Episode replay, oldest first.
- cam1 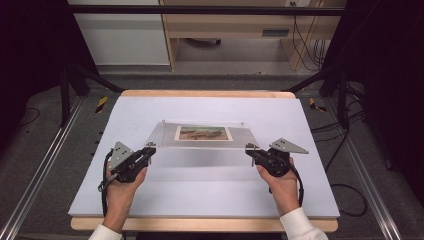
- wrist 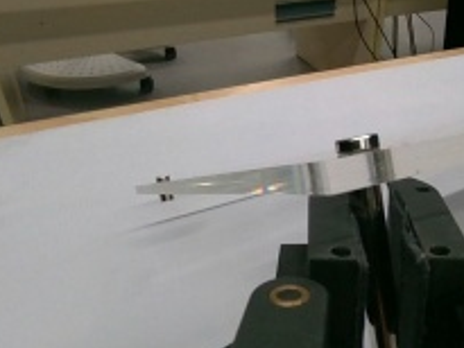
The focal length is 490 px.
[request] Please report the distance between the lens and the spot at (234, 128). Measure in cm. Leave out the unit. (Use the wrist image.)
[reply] 41
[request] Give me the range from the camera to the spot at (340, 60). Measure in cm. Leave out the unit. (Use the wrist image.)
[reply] 180
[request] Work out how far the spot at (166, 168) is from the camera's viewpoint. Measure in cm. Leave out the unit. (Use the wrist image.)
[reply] 37
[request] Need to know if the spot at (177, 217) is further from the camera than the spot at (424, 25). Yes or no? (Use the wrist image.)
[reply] No.
